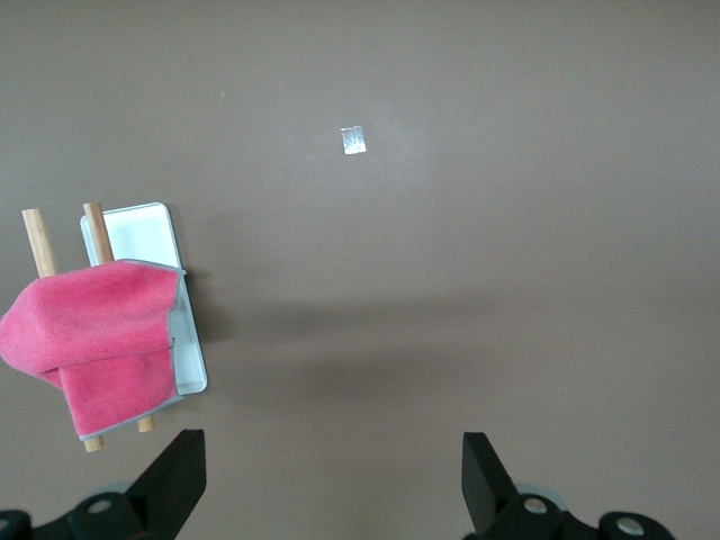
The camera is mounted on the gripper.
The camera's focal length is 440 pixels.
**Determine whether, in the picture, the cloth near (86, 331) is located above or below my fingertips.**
above

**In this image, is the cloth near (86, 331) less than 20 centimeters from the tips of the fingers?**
no

